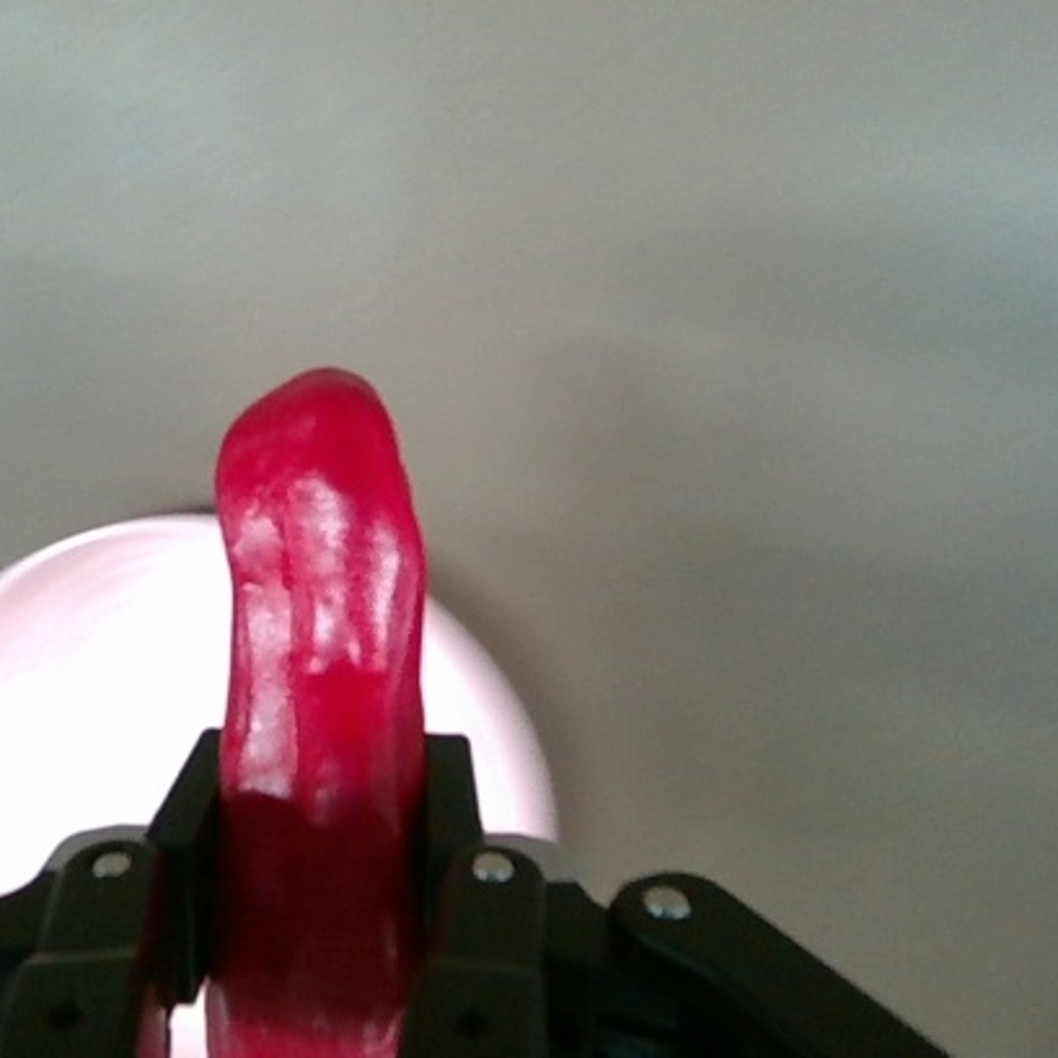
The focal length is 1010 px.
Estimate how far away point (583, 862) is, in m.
0.321
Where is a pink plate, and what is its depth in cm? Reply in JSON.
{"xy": [50, 684], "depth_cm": 31.7}
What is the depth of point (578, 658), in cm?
30.5
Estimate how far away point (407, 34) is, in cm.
27.0
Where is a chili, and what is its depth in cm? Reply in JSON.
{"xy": [314, 671], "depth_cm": 12.6}
